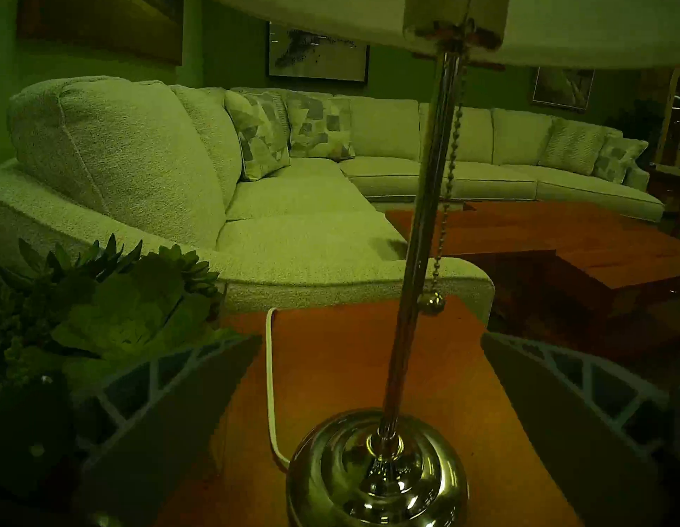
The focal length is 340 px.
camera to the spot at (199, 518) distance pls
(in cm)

25.3

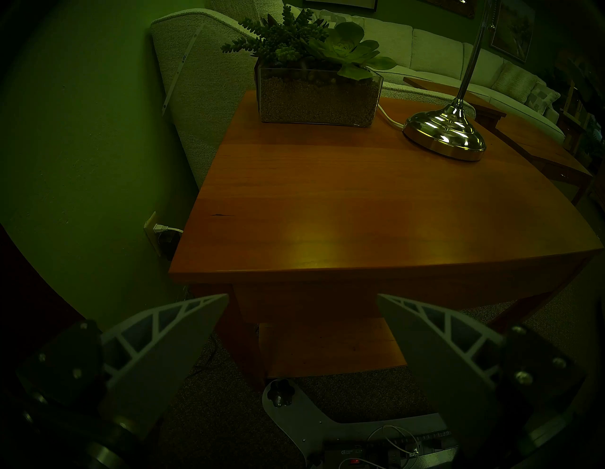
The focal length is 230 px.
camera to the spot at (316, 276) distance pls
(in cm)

18.2

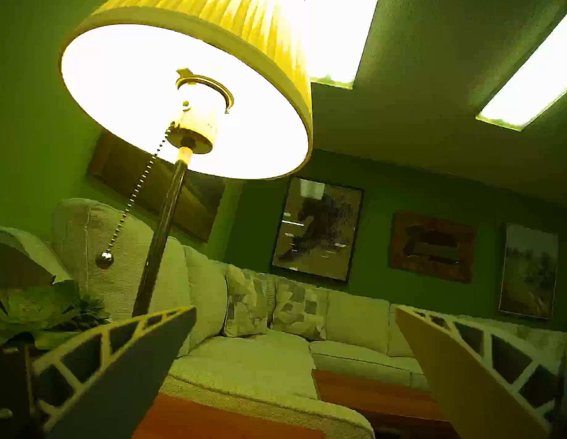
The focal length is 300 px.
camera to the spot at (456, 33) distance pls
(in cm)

162.7

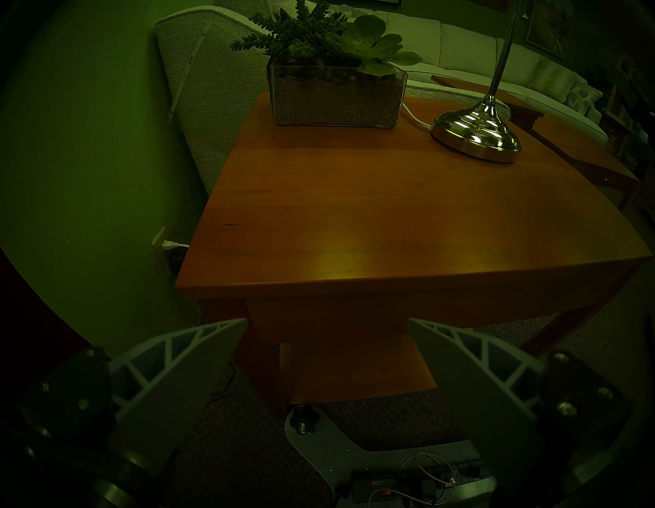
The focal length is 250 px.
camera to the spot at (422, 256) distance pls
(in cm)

19.8

